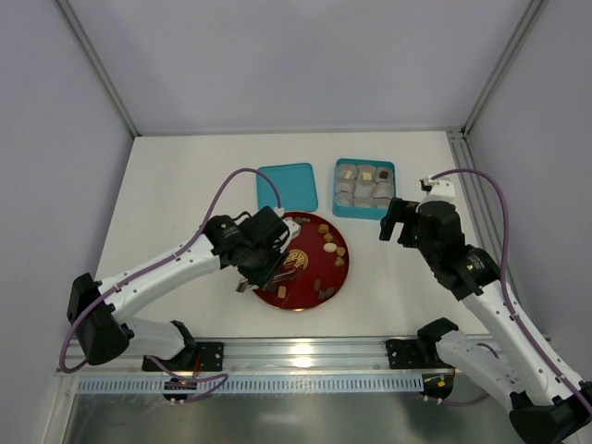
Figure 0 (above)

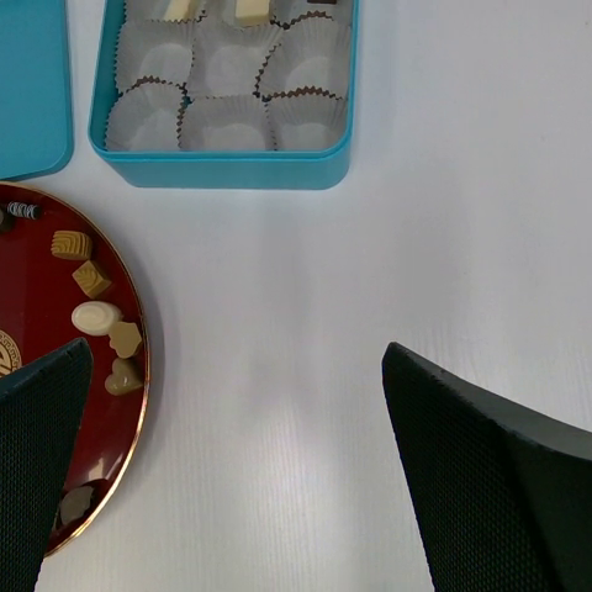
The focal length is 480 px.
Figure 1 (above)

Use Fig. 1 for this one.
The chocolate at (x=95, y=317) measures 1.0 inches across.
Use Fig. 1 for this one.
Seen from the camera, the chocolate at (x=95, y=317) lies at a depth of 14.3 inches.
